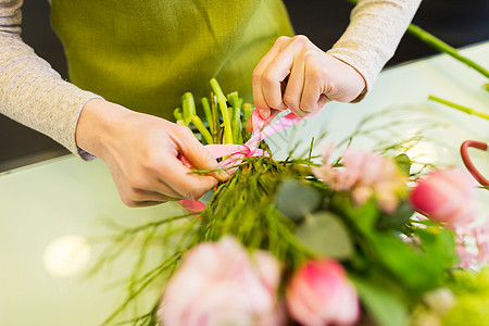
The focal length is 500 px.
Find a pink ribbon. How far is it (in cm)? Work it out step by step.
Position in the image: (245, 148)
Opposite edges: (178, 202), (318, 111)
Span in the image = sqrt((318 - 178)**2 + (202 - 111)**2) = 167 px
True span ~ 14.0 cm
Depth = focal length * true span / span in the image = 500 * 14.0 / 167 = 41.9 cm
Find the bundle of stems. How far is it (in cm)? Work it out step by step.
Position in the image: (216, 115)
Opposite edges: (175, 109), (245, 122)
Span in the image = sqrt((245 - 175)**2 + (122 - 109)**2) = 71 px
True span ~ 6.7 cm
Depth = focal length * true span / span in the image = 500 * 6.7 / 71 = 47.2 cm
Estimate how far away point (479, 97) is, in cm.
58.3
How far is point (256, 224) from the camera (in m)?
0.29
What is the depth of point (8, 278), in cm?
44.6
